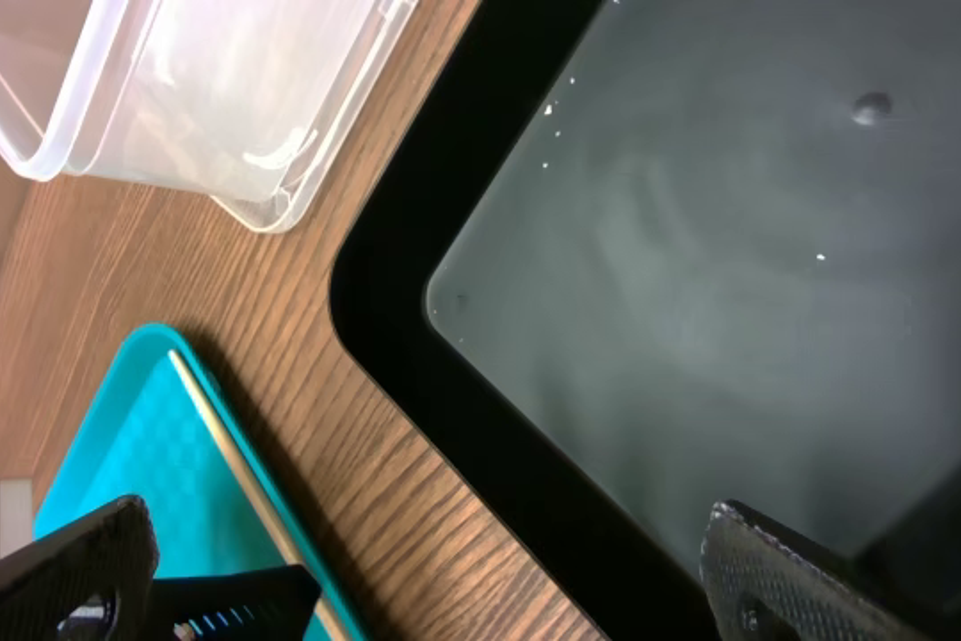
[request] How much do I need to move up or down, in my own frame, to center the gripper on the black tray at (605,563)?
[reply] Down by 56 mm
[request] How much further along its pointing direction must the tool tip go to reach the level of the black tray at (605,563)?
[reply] 45 mm
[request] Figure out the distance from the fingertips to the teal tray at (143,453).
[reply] 282 mm
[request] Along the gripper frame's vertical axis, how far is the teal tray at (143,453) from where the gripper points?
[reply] Down by 133 mm
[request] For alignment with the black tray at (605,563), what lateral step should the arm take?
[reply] Right by 50 mm
